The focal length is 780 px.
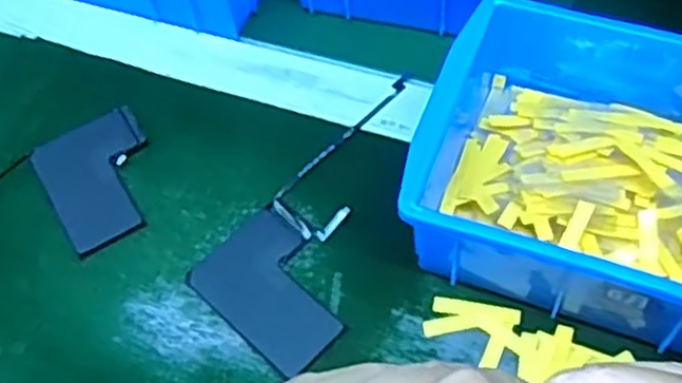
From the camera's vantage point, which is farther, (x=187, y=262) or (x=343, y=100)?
(x=343, y=100)

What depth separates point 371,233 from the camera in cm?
38.9

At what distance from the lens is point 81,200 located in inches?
15.91

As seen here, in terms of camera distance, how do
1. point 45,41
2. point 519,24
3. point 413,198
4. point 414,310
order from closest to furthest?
point 413,198 < point 414,310 < point 519,24 < point 45,41

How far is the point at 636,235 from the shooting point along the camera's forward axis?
352mm

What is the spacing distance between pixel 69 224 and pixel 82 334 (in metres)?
0.060

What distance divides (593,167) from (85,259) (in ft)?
0.830

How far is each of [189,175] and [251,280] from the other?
7.4 cm

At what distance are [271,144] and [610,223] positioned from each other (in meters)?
0.177

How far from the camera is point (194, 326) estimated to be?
14.52 inches

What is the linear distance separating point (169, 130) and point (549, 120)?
0.204 m

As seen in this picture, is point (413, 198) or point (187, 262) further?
point (187, 262)

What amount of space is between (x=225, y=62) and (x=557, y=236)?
0.725 feet

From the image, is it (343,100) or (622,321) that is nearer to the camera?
(622,321)

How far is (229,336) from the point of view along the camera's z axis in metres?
0.365

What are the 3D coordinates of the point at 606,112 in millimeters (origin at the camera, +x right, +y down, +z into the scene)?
(133, -40, 392)

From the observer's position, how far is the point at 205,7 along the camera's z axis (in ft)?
1.479

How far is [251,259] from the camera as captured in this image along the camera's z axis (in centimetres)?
38.5

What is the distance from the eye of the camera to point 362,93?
44.0 centimetres

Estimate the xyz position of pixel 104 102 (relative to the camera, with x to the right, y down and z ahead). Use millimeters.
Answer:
(-134, -50, 442)

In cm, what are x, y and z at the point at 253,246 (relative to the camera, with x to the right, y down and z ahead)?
(-4.4, 2.7, 39.0)

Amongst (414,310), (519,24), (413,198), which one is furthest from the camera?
(519,24)

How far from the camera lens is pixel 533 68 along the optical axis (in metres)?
0.420
